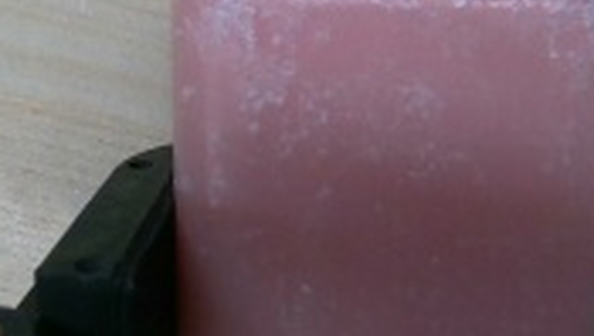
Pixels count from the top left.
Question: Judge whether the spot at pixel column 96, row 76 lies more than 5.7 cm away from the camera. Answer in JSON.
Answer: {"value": true}

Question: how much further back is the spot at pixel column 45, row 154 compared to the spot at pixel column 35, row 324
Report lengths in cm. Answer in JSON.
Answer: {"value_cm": 4.1}

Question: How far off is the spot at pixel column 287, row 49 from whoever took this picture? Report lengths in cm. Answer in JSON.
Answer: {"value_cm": 7.3}

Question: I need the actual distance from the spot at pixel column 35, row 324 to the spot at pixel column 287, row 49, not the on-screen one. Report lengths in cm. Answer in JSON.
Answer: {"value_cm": 3.6}

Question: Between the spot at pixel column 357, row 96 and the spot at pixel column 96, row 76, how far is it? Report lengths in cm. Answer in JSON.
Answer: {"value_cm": 5.1}

